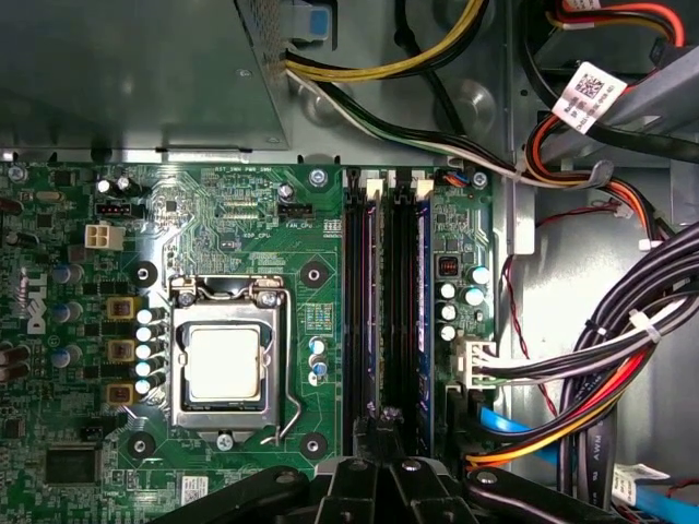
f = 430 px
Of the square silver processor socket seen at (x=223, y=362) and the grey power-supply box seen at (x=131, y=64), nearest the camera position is the grey power-supply box.
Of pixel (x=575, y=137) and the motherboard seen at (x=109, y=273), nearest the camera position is pixel (x=575, y=137).
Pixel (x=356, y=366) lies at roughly 19.0 centimeters from the camera.
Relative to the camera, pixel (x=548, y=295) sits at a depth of 21.3 centimeters.
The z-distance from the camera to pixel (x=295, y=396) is 19.1 centimeters.
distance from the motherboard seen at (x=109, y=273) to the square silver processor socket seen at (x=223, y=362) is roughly 6.5 centimeters
